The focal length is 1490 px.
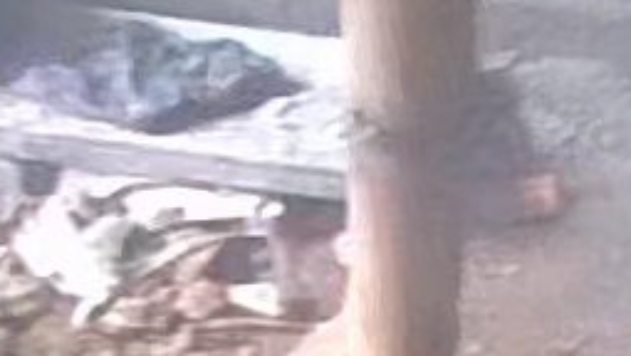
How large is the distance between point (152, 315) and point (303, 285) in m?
0.210

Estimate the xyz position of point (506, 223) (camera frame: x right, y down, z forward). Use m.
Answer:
(0.274, 0.066, 2.138)

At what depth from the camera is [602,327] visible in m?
1.978

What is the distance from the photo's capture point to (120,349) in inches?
77.70

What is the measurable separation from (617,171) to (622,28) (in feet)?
0.770

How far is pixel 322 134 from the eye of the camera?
217.7cm

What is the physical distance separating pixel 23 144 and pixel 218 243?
33.6 centimetres

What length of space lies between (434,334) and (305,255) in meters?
0.217

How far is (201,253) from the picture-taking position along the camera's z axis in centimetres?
209.1

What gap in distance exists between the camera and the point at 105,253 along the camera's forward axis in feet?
6.933

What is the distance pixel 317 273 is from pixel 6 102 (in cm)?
53.6

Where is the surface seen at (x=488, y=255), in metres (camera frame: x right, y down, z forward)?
(0.242, 0.109, 2.077)

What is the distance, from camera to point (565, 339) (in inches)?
77.00

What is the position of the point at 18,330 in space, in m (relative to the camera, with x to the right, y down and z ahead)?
(-0.388, 0.200, 2.000)

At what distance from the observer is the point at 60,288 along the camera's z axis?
207.6cm

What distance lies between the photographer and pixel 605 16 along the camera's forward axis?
7.496 feet

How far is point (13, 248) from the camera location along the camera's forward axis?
2.147m
